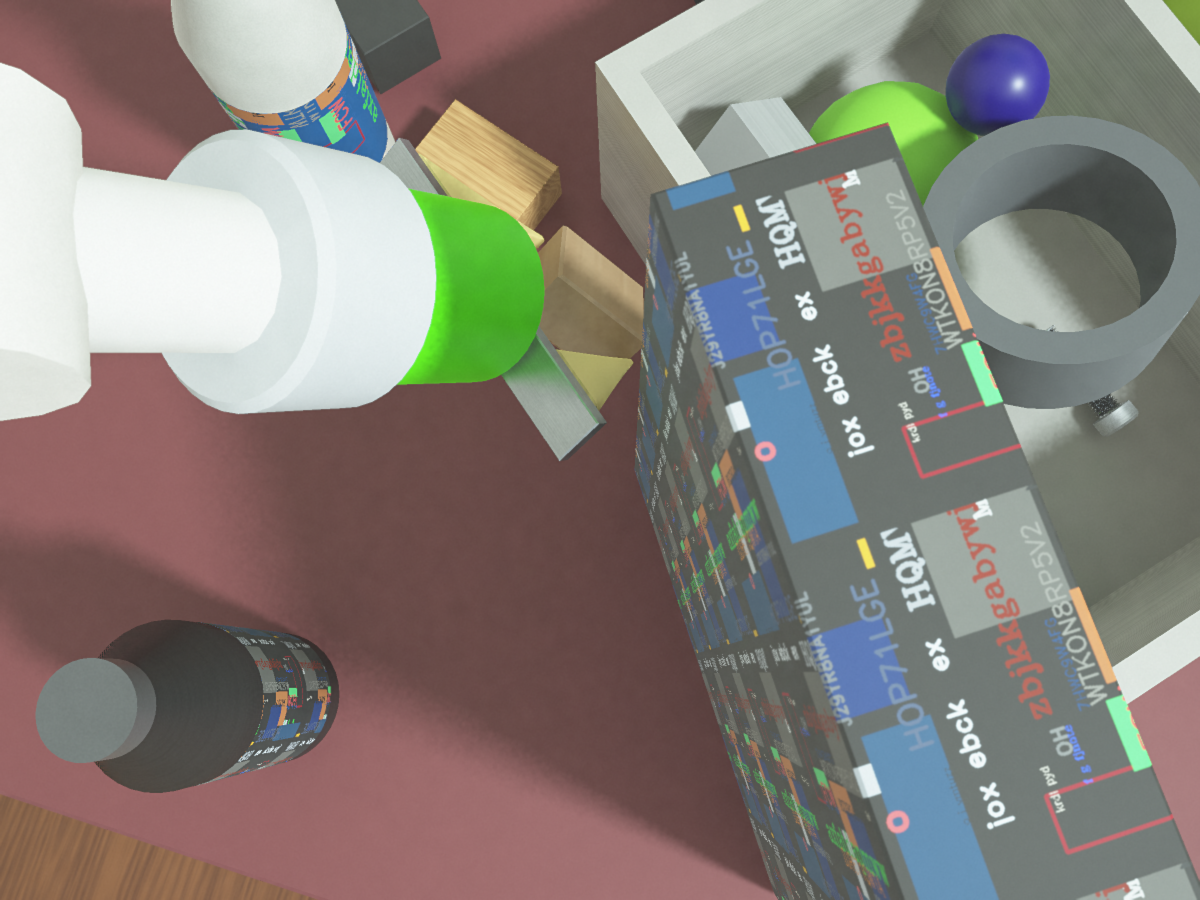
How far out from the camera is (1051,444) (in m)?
0.496

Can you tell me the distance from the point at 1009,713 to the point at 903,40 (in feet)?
1.417

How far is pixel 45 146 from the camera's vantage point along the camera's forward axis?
209mm

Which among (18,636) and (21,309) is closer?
(21,309)

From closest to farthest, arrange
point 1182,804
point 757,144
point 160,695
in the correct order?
point 160,695 → point 757,144 → point 1182,804

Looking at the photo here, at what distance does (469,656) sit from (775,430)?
31.4 cm

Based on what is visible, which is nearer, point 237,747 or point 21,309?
point 21,309

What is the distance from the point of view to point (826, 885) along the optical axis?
277 millimetres

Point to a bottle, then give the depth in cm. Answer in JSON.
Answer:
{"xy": [189, 704], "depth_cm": 34.1}

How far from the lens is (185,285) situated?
0.239 m

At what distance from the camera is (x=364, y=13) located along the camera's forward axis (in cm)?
51.3

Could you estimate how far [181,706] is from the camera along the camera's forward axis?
0.338m

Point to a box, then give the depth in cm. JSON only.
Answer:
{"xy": [876, 556], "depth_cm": 19.7}

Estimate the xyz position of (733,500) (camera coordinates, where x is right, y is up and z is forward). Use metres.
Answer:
(0.029, -0.011, 0.230)

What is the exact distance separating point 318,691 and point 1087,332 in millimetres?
332

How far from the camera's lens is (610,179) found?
1.616 feet

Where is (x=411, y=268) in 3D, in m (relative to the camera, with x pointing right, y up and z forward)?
(-0.049, 0.047, 0.278)

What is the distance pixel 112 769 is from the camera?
1.129ft

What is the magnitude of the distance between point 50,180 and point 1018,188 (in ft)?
1.165
